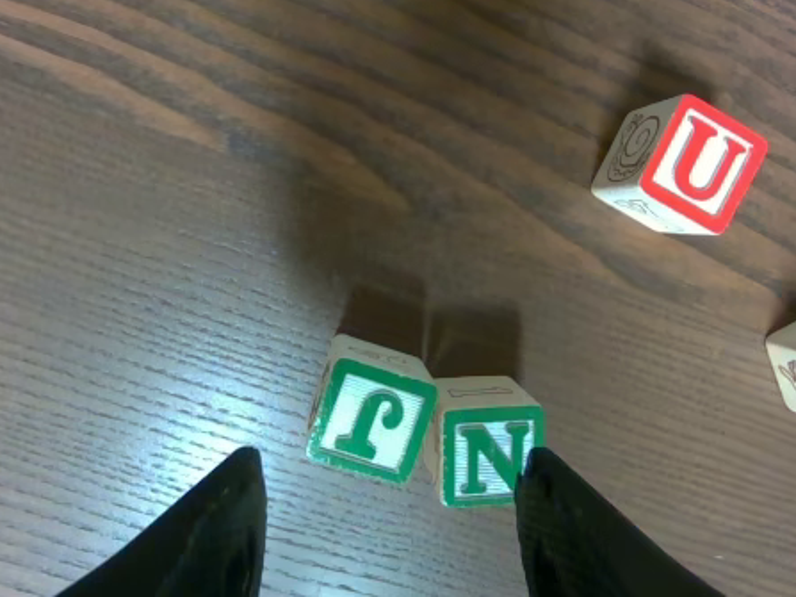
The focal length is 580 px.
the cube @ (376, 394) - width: 3.1 centimetres
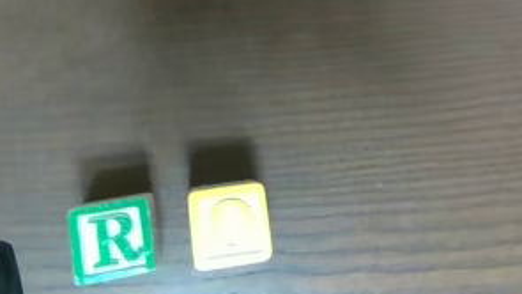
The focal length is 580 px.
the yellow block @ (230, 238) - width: 3.0 centimetres
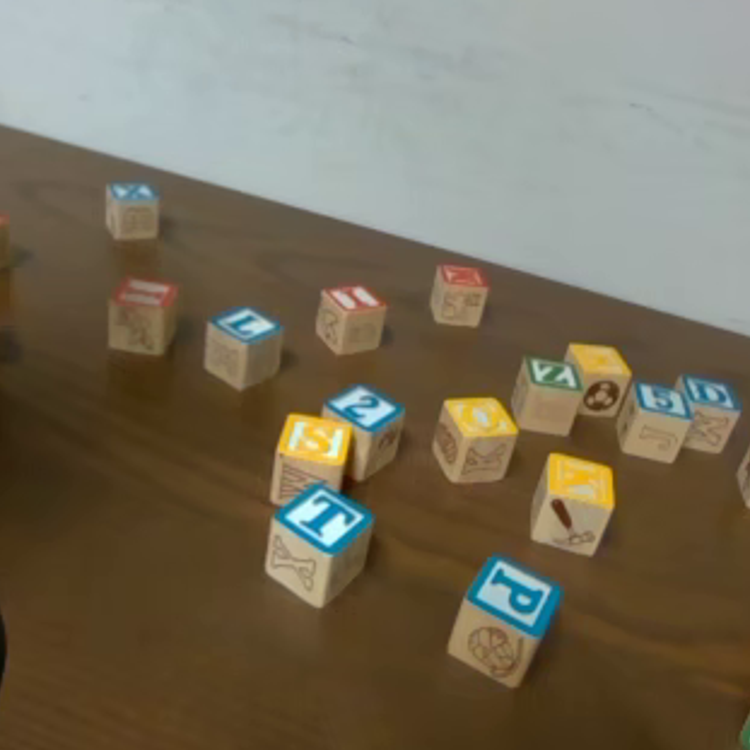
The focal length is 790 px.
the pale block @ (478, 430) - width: 3.9 centimetres
